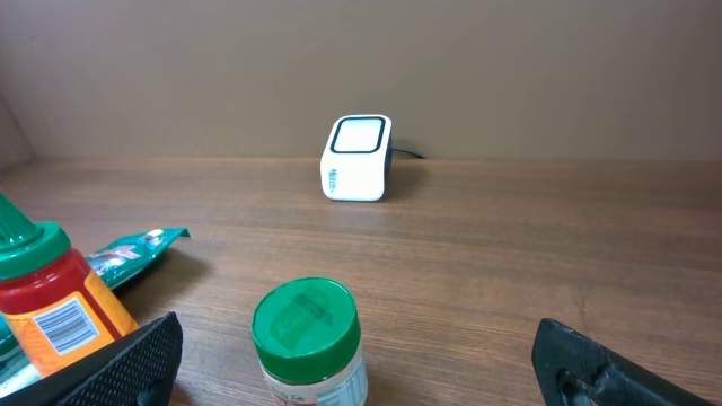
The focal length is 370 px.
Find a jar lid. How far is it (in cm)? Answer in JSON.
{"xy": [305, 326], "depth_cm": 21.5}
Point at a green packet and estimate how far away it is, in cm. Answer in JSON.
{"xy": [119, 261], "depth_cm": 36.9}
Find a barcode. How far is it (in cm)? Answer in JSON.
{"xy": [65, 326], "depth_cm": 25.0}
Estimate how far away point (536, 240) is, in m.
0.404
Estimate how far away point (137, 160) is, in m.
0.786
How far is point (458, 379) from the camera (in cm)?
26.8
